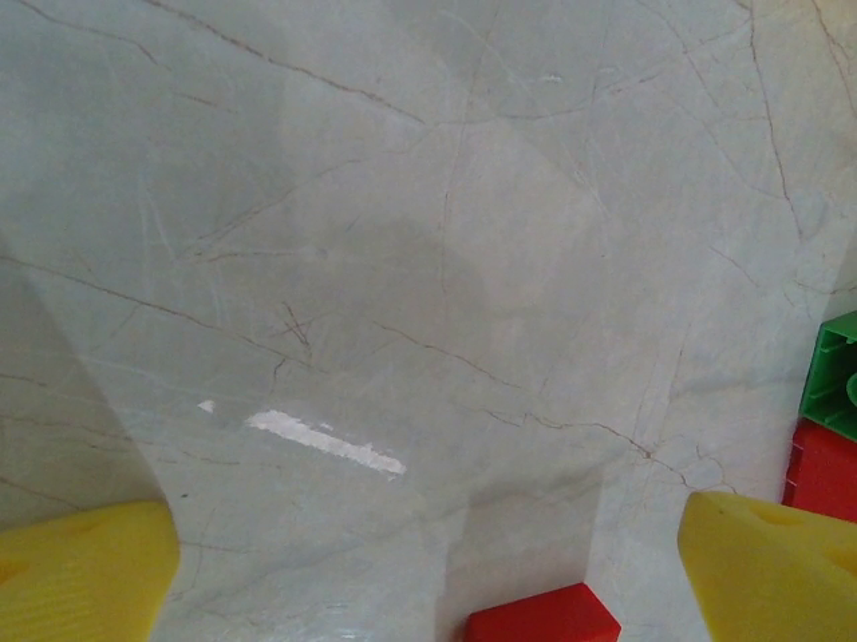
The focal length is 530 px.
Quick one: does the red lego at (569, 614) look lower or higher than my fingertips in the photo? lower
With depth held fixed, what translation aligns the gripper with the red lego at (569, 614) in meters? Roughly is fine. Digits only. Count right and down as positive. 0.04, 0.06
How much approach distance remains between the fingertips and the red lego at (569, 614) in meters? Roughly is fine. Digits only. 0.02
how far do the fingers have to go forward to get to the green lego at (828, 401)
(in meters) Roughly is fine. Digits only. 0.06
